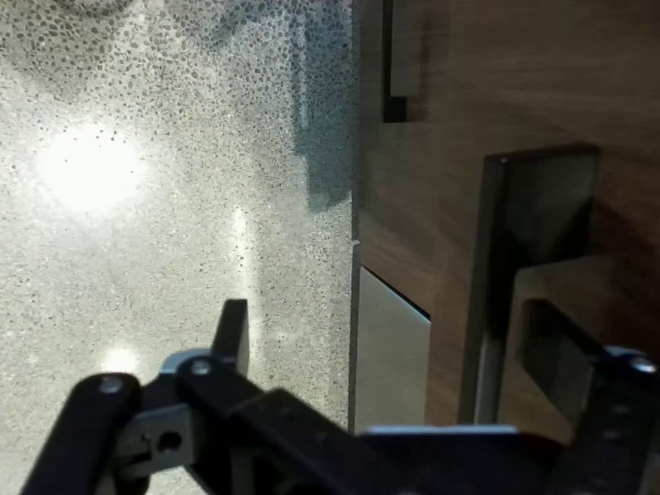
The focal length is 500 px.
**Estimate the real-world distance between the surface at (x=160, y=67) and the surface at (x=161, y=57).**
Roughly 15 mm in a straight line.

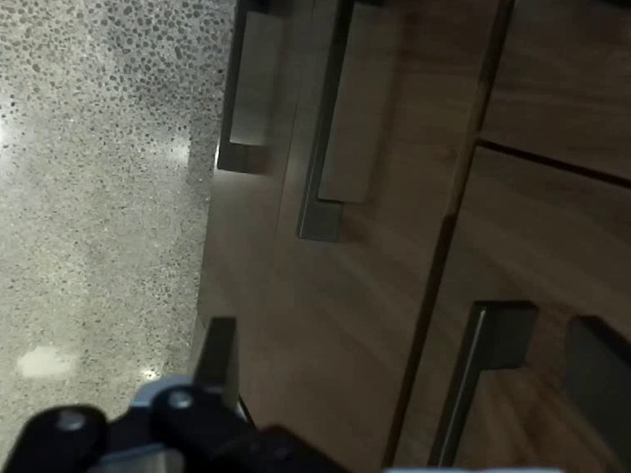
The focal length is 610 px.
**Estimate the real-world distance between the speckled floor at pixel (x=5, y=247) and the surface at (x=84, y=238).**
Roughly 112 mm in a straight line.

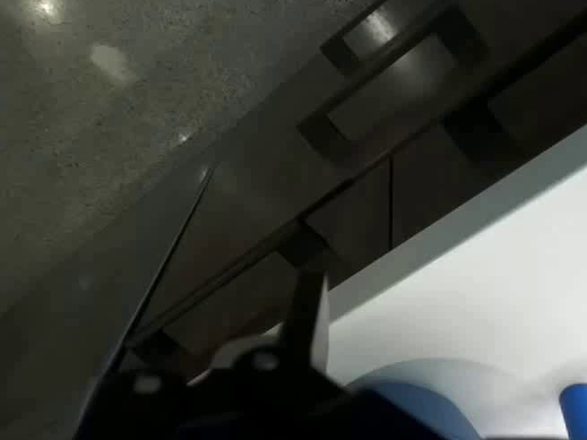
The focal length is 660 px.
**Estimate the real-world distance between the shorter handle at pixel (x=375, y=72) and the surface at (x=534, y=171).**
Roughly 342 mm in a straight line.

